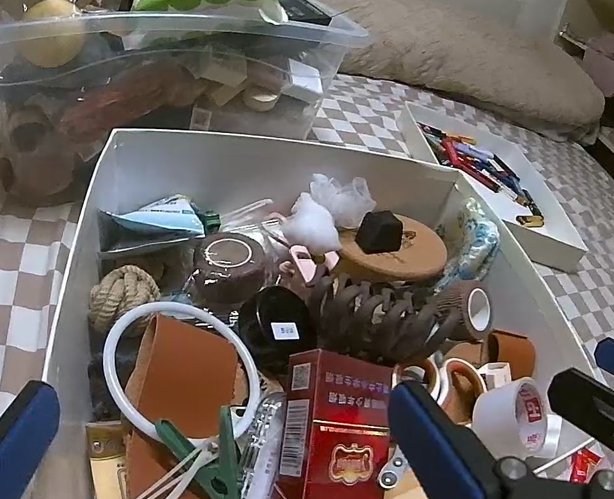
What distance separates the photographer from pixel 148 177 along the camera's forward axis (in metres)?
0.279

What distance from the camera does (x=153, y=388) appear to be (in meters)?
0.152

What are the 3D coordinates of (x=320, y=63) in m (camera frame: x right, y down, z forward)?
(0.022, -0.190, 0.377)

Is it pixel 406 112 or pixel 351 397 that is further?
pixel 406 112

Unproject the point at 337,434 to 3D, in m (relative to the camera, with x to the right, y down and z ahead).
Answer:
(0.017, 0.081, 0.162)

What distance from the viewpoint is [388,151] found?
59.5 cm

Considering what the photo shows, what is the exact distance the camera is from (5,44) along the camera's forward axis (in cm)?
20.6

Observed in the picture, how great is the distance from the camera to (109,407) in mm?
184

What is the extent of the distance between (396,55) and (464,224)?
67.3 cm

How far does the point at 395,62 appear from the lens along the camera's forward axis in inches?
32.74

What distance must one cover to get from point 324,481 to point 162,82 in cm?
31.8

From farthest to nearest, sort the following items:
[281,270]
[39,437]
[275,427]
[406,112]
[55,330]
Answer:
[406,112]
[281,270]
[275,427]
[55,330]
[39,437]

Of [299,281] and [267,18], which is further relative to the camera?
[267,18]

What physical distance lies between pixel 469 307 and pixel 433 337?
5.7 centimetres

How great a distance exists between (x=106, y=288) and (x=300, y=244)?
13.1cm

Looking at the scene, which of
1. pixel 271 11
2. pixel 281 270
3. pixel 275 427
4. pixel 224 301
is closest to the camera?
pixel 275 427

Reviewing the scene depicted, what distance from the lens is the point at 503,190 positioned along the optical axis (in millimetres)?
632

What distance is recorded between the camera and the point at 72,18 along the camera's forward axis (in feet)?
0.696

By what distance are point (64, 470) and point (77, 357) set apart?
5.9 centimetres

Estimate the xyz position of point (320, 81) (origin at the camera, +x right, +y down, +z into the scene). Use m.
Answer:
(0.021, -0.178, 0.396)

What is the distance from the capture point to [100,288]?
18.7cm

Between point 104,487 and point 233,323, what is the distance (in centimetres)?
11.5

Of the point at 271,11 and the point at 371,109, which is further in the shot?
the point at 371,109
